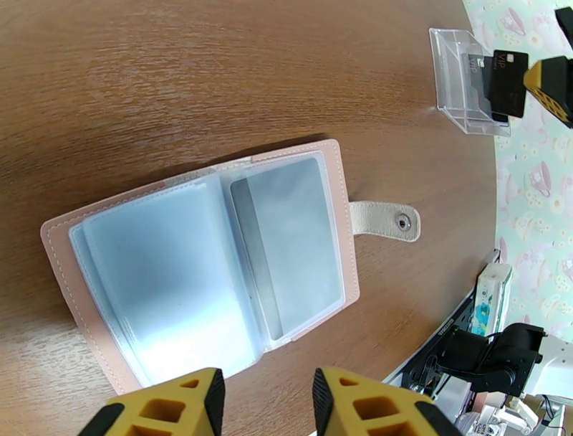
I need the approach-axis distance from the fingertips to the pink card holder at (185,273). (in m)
0.043 m
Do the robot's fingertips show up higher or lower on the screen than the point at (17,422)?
Higher
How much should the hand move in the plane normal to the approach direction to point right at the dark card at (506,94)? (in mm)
Right by 238 mm, up by 109 mm
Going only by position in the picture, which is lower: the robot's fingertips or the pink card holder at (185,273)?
The robot's fingertips
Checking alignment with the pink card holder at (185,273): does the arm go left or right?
Left
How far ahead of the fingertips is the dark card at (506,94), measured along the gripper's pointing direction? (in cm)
18.7 cm
